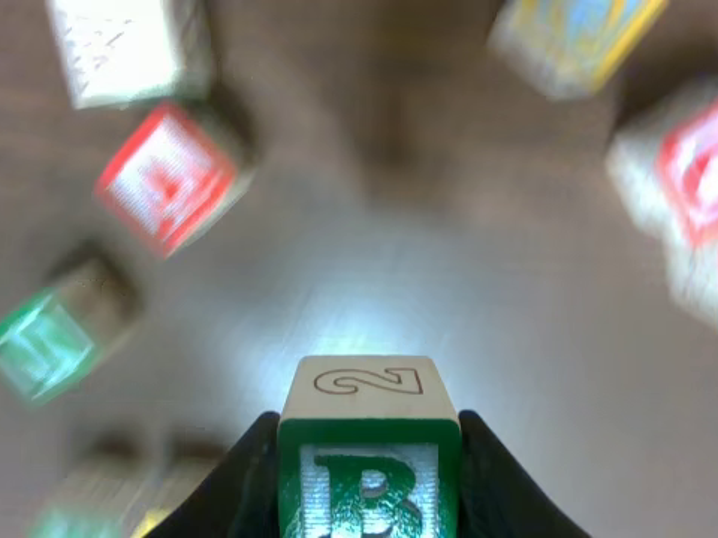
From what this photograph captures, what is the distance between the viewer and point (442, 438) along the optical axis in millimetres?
78

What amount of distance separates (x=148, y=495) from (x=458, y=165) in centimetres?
18.3

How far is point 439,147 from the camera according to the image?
0.531 feet

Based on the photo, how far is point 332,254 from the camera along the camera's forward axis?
0.17 metres

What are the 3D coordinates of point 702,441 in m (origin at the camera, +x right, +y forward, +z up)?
(0.135, 0.189, -0.068)

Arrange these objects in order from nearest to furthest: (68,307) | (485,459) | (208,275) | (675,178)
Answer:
(485,459) → (675,178) → (68,307) → (208,275)

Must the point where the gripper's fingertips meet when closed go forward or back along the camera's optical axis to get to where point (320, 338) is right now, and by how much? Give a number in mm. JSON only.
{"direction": "forward", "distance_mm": 90}

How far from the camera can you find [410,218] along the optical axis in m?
0.17

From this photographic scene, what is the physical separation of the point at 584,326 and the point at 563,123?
0.241ft

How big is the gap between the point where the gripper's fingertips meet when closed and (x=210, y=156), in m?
0.09

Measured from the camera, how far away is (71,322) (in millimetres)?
158

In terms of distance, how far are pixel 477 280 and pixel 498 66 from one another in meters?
0.07

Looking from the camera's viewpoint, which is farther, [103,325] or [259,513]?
[103,325]

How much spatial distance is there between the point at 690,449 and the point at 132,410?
0.741 ft

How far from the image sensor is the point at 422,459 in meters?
0.08

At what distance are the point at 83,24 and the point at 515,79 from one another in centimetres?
12.6

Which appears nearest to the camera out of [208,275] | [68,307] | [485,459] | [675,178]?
[485,459]

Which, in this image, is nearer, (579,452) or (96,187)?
(96,187)

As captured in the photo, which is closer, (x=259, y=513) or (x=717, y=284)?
(x=259, y=513)

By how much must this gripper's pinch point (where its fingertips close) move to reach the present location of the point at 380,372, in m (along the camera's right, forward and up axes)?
(0.006, 0.004, 0.013)

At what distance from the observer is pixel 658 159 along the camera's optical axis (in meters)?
0.13

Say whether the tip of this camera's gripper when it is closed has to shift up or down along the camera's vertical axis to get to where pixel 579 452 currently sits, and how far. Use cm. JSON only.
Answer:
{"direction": "down", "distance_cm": 4.0}

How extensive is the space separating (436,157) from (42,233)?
0.15 m

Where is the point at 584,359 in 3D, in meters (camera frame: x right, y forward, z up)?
(0.085, 0.182, -0.034)

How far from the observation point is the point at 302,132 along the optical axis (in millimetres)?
163

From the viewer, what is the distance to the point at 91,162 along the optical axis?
0.559ft

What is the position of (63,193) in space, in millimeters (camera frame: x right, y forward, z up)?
(-107, 175, 27)
